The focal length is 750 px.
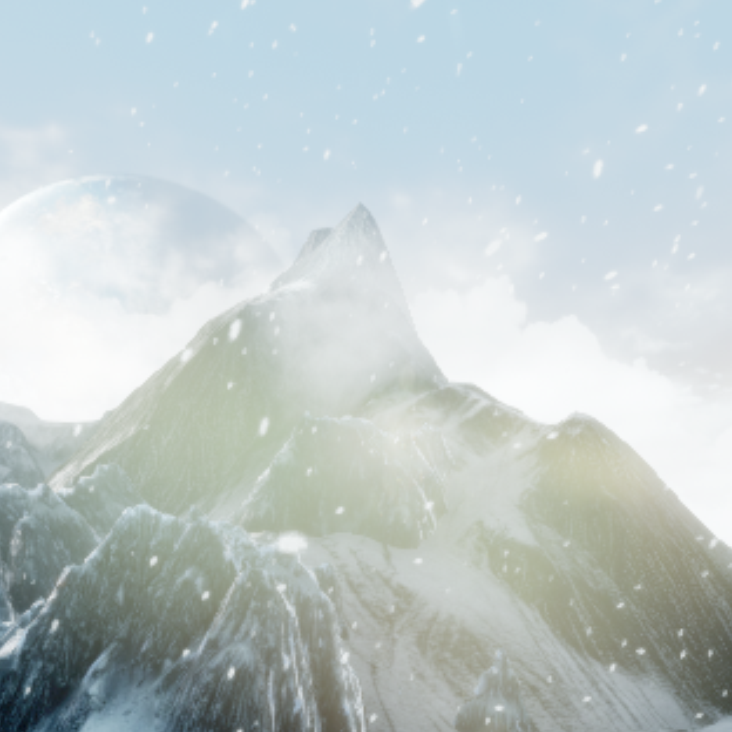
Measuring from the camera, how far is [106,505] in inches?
1315

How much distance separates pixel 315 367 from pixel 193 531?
1042 inches

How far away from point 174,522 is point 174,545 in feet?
2.27

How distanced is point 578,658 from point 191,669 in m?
9.01

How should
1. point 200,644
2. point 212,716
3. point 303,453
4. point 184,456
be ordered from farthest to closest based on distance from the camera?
point 184,456, point 303,453, point 200,644, point 212,716

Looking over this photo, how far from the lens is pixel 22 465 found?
7623 cm

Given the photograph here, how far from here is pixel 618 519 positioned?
2186cm

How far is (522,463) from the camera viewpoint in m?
26.3

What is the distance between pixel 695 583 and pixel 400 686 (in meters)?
10.2

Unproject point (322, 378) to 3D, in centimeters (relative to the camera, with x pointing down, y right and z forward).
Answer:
(98, -202, 4194)

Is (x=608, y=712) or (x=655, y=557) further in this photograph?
(x=655, y=557)

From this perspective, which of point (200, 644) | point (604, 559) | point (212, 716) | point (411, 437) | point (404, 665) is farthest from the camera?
point (411, 437)

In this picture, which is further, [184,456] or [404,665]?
[184,456]

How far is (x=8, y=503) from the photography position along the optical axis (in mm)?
31230

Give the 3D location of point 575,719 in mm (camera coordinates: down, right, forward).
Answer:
(7437, 4363, 14457)

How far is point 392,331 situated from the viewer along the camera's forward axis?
140 feet

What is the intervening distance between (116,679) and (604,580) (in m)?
12.7

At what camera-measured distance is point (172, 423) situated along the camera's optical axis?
3920cm

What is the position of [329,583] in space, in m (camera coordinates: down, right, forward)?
(5.41, -0.81, 18.38)

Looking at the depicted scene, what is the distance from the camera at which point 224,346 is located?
43826 millimetres

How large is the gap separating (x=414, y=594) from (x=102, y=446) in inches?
1001

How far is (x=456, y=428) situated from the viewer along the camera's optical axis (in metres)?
31.2

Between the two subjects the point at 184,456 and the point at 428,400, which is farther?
the point at 184,456
